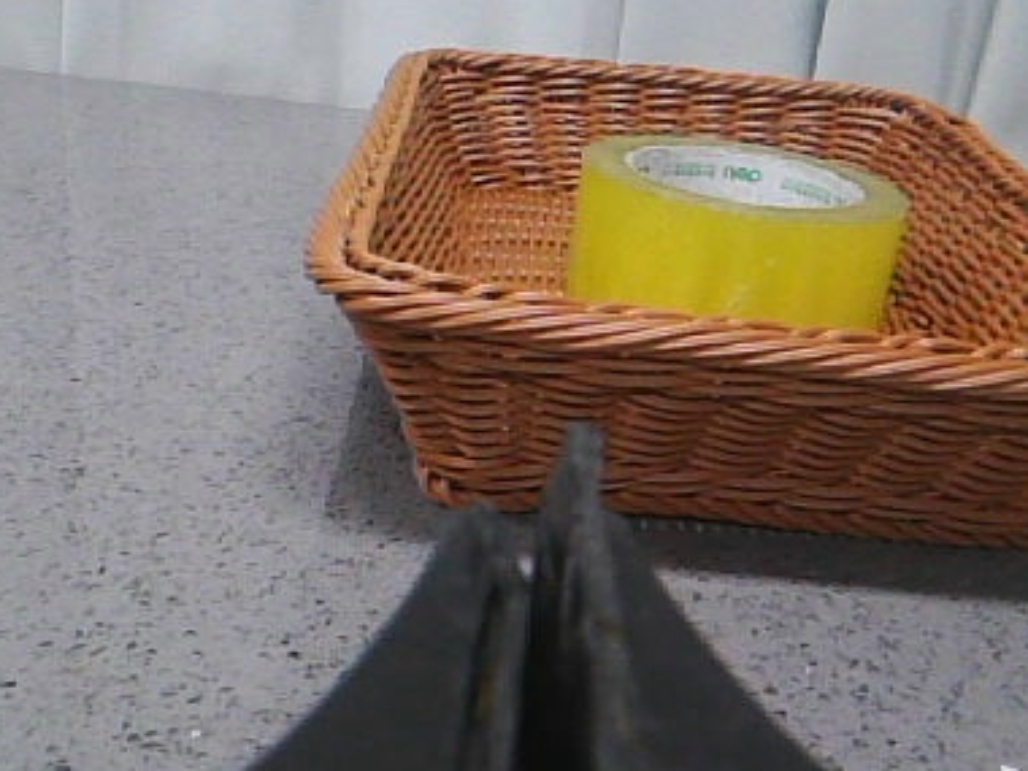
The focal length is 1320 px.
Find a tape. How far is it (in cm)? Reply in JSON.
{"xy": [693, 225], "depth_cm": 40.4}
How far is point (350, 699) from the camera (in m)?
0.09
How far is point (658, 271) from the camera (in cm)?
41.3
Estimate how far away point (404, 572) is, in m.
0.31
